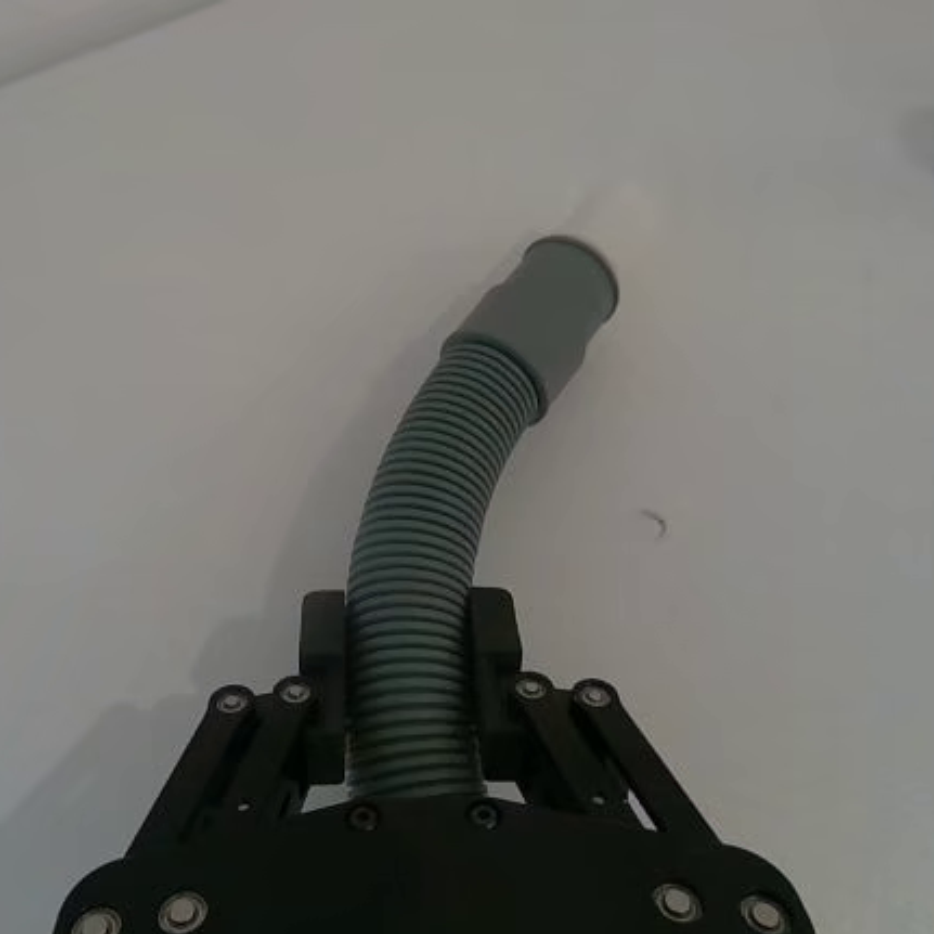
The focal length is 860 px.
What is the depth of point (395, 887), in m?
0.093
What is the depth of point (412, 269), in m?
0.242
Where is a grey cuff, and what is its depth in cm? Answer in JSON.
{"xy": [549, 310], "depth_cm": 18.5}
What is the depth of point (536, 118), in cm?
26.2
